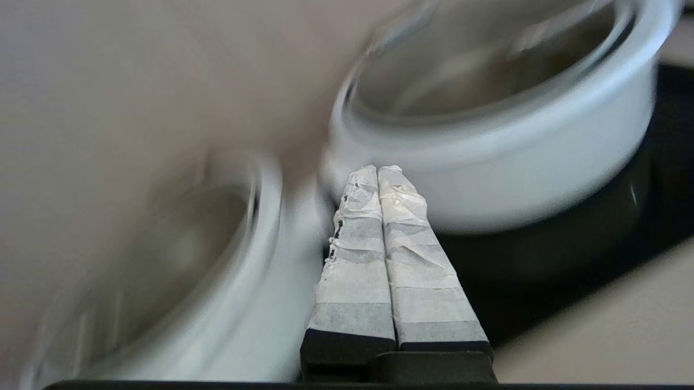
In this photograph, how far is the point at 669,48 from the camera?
0.43 meters

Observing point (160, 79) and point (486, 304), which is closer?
point (486, 304)

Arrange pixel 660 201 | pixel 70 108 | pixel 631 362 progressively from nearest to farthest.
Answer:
1. pixel 631 362
2. pixel 660 201
3. pixel 70 108

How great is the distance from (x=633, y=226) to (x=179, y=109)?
0.58 m

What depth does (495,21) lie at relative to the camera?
0.48 metres

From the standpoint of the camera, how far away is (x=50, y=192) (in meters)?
0.54

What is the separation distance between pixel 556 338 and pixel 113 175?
624 millimetres

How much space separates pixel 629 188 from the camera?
1.099ft

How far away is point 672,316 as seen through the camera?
0.826 feet

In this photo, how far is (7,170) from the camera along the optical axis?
0.50 meters

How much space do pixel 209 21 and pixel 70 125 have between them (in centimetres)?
25.3

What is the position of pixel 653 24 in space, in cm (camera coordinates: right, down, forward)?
(24.1, -13.9, 27.7)

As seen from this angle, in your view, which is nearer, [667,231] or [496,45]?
[667,231]

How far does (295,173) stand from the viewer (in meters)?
0.59

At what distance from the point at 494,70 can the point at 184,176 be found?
0.51m

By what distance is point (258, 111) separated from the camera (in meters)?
0.57

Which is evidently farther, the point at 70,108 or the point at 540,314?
the point at 70,108

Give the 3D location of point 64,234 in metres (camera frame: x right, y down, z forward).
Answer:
(-0.470, 0.058, 0.578)

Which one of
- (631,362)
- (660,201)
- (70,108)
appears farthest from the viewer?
(70,108)

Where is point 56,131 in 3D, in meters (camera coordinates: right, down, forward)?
(-0.419, -0.099, 0.501)

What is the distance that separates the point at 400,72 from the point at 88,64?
0.43m

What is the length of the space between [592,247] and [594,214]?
40 mm

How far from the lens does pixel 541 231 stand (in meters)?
0.34
